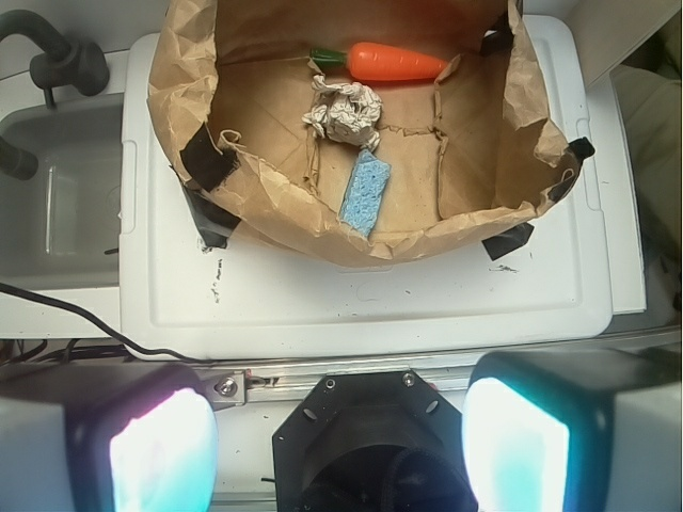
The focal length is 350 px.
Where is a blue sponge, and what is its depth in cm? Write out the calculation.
Position in the image: (366, 191)
Opposite edges: (346, 188), (381, 198)
Apparent size = sqrt((381 - 346)^2 + (198 - 188)^2) = 36 px
Physical size: about 2.9 cm
Distance from the camera = focal length * physical size / apparent size = 350 * 2.9 / 36 = 28.2 cm
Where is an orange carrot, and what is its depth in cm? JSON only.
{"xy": [395, 61], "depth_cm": 28.1}
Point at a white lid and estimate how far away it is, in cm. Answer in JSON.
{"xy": [375, 299], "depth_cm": 28.6}
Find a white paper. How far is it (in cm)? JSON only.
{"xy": [344, 110], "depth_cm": 26.4}
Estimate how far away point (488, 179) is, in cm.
29.1
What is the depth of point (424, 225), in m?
0.291
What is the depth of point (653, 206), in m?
0.293
